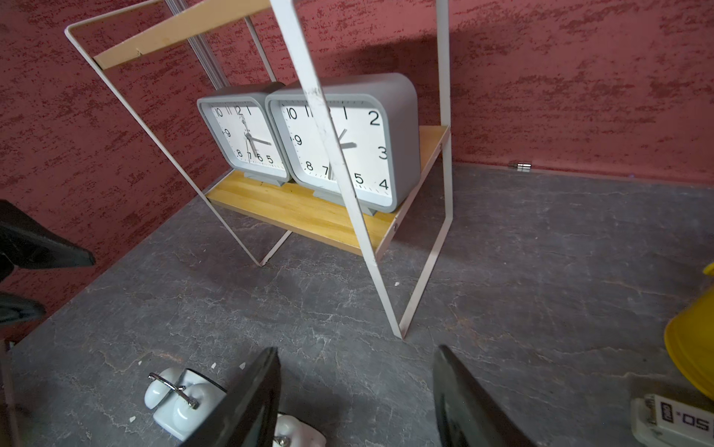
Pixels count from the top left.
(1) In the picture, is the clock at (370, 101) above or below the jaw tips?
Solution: The clock at (370, 101) appears above the jaw tips in the picture.
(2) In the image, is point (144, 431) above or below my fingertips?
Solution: In the image, point (144, 431) is below the fingertips.
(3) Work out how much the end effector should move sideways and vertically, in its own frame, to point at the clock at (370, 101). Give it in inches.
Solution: You'd move 0.4 in to the right and 3.1 in up.
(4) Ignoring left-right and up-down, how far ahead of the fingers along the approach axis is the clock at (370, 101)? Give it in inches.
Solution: 4.8 in more.
